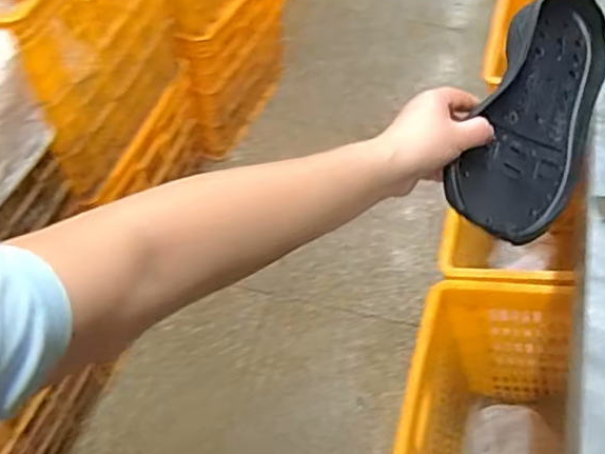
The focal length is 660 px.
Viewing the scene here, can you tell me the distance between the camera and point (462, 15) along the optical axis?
2581mm

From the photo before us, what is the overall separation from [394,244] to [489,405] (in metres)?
0.56

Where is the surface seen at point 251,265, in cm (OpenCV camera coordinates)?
(-3.4, 2.9, 46.0)

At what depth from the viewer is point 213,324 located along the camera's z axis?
162.9cm

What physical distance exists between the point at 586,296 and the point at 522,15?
29.3 centimetres

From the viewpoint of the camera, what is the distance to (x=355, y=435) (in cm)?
144.3

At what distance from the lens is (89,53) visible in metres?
1.25

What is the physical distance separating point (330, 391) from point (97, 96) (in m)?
0.80

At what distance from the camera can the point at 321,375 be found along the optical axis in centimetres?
155.3

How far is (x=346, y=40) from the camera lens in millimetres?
2345

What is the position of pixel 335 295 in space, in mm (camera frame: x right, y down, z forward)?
(90, 181, 1689)

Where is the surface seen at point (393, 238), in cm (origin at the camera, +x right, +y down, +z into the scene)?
(25.6, 3.7, 181.1)

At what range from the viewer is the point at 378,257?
1.77 m

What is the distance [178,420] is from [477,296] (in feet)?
2.48

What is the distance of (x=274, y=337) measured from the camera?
1.61 metres

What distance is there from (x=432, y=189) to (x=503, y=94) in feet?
4.45

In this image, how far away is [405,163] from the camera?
20.02 inches
